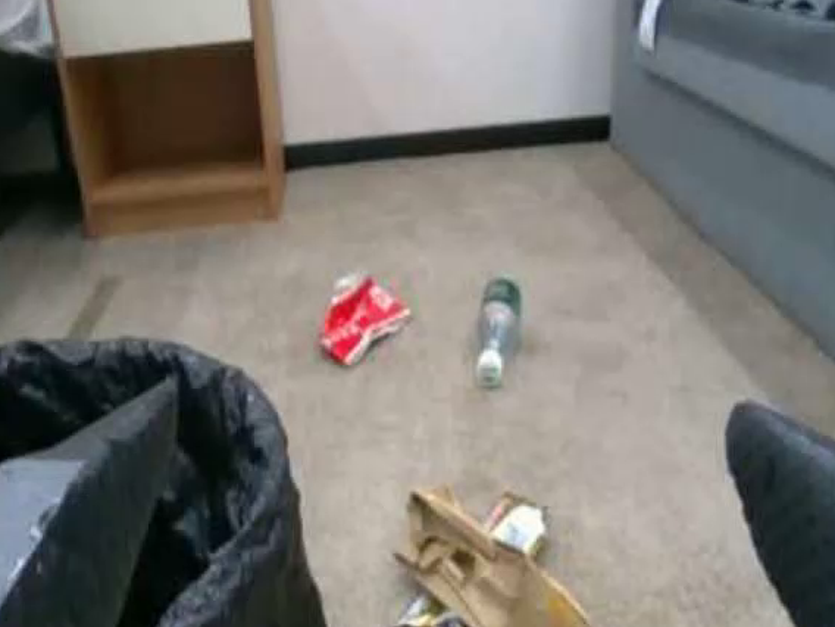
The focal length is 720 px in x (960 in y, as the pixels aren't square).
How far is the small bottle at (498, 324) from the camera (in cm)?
93.6
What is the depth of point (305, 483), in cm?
82.6
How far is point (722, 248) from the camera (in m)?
1.239
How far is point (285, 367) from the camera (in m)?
1.044
